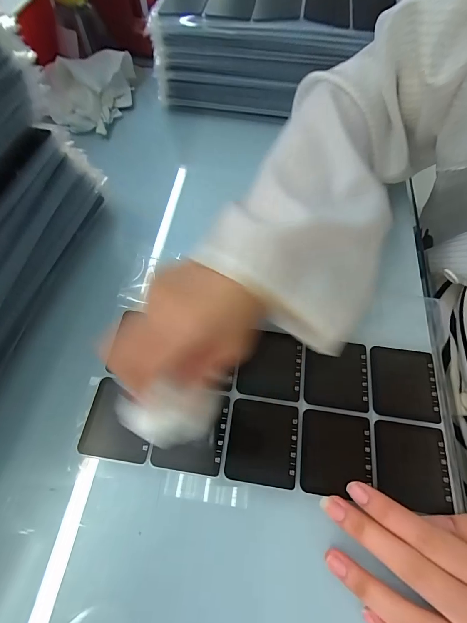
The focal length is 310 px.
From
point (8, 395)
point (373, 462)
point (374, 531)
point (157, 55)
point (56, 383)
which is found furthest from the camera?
point (157, 55)

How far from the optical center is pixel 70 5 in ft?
1.283

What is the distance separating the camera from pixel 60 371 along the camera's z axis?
317 mm

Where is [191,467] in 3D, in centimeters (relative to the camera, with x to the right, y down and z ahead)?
(-3.0, 11.0, 21.5)

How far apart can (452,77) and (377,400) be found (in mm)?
231

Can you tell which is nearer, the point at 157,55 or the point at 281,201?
the point at 281,201

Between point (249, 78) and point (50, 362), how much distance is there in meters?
0.383

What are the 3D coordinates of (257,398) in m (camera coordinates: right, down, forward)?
(0.019, 0.068, 0.238)

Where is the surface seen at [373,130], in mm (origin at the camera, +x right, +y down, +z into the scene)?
(114, -147, 248)

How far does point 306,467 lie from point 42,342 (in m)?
0.262

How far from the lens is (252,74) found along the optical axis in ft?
1.152

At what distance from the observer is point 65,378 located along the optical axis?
0.320 metres

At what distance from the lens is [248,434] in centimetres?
22.6

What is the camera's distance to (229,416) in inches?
9.12

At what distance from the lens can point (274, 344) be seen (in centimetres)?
25.7

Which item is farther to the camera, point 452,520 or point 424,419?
point 424,419

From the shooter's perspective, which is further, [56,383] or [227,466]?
[56,383]

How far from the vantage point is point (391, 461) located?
21.8cm

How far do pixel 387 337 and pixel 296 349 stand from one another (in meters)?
0.078

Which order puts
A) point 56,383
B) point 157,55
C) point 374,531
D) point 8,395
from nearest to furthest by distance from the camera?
point 374,531 → point 8,395 → point 56,383 → point 157,55

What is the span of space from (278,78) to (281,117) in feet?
0.146

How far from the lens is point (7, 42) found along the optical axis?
8.31 inches

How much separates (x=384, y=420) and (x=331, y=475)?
0.190 ft
